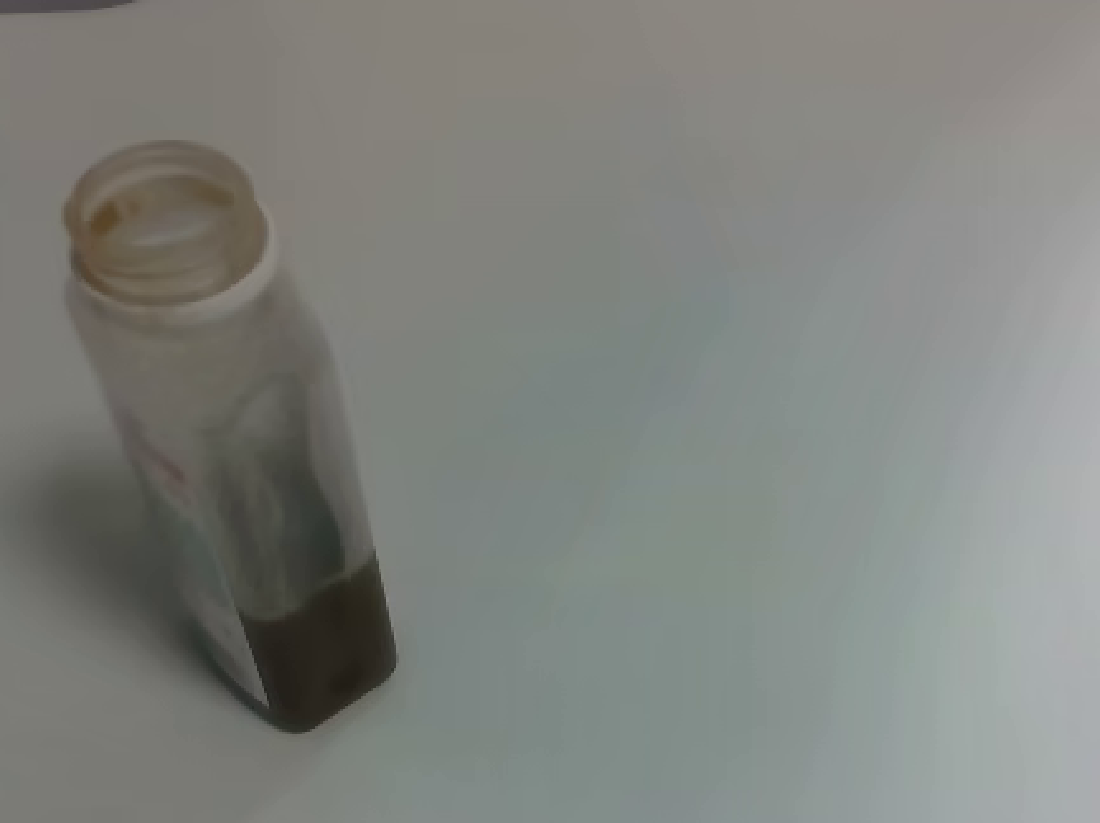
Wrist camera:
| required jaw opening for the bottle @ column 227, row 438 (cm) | 5.1 |
